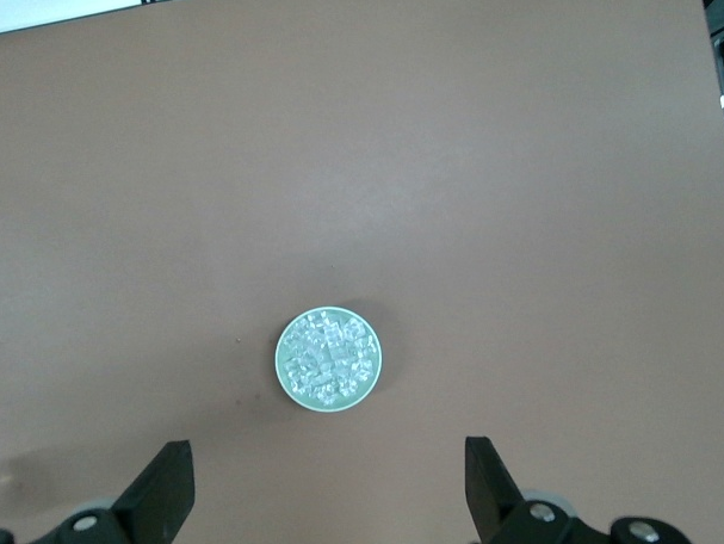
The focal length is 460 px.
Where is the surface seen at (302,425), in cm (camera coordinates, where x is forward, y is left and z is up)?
(63.6, 8.3, -21.3)

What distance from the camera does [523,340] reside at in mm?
657

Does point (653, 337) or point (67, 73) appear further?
point (653, 337)

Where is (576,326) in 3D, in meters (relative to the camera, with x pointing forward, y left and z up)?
(0.663, -0.310, -0.078)

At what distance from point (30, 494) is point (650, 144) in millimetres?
988

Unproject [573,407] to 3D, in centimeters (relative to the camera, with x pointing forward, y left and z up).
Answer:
(66.9, -30.8, -19.8)

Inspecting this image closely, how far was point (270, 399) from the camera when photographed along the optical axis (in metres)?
0.631

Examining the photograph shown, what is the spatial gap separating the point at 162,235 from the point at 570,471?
0.671m

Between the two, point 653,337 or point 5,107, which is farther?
point 653,337

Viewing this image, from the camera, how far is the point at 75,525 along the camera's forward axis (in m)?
0.101

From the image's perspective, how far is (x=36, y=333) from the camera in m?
0.601

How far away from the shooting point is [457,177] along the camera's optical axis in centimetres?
63.9

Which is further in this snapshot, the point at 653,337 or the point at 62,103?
the point at 653,337

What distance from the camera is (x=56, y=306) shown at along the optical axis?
60.2cm

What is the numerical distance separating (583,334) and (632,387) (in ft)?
0.368

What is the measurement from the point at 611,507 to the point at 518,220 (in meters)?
0.455

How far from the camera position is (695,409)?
2.249 feet

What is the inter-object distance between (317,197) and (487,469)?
1.747ft

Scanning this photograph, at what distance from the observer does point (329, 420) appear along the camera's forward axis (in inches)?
25.17

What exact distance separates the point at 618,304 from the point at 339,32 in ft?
1.796

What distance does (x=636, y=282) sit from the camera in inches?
26.30
